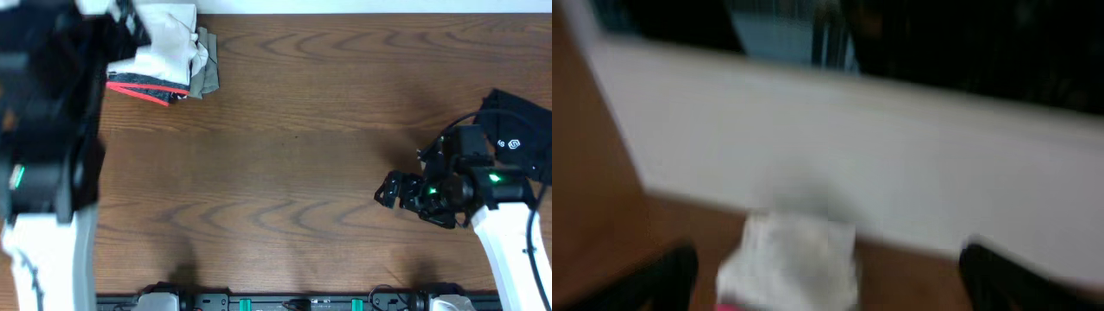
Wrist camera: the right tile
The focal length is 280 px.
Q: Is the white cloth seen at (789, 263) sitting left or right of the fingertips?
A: Left for the white cloth seen at (789, 263).
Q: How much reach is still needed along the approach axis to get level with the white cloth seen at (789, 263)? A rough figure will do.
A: About 28 cm.
